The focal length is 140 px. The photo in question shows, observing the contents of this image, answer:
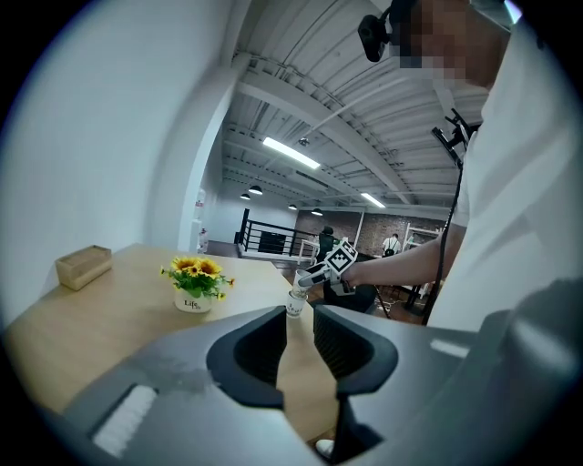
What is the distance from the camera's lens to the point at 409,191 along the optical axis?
2.96 meters

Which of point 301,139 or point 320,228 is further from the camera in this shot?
point 320,228

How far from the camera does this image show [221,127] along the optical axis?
80.29 inches

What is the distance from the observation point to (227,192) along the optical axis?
15.117 feet

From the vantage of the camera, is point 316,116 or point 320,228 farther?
point 320,228

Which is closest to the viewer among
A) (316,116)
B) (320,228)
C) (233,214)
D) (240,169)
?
(316,116)

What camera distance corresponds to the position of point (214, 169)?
10.331ft

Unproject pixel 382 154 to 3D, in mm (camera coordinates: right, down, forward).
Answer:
(1735, -1587, 2208)

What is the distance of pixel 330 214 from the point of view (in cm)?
532.5

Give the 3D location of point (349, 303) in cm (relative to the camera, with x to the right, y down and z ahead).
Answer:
(47.6, 59.3, 106.4)

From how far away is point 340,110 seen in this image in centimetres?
126.3

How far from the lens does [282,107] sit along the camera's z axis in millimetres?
1439

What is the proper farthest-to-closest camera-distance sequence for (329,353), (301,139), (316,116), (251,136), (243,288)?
(251,136)
(301,139)
(316,116)
(243,288)
(329,353)

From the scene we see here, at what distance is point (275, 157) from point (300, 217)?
2.97 metres

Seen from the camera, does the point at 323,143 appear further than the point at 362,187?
No

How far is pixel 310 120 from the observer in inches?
62.79

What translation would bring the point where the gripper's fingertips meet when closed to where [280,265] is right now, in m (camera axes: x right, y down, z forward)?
(-0.354, 0.723, 3.306)

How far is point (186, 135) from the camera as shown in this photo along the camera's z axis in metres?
0.83

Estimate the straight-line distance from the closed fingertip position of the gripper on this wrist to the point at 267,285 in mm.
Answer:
620

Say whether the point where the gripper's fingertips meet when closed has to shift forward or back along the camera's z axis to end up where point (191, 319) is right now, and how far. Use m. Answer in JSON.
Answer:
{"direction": "forward", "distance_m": 0.200}

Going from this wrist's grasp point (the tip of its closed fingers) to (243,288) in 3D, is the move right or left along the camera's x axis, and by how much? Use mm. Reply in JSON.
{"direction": "left", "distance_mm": 235}

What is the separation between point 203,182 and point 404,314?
471.0 centimetres

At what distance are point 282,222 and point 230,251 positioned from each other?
223.0 centimetres

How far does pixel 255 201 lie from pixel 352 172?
3.37 metres

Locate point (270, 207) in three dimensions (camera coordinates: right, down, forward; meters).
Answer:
(-0.872, -1.020, 4.957)

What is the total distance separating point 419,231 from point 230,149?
583.2 centimetres

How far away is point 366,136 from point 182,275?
2900mm
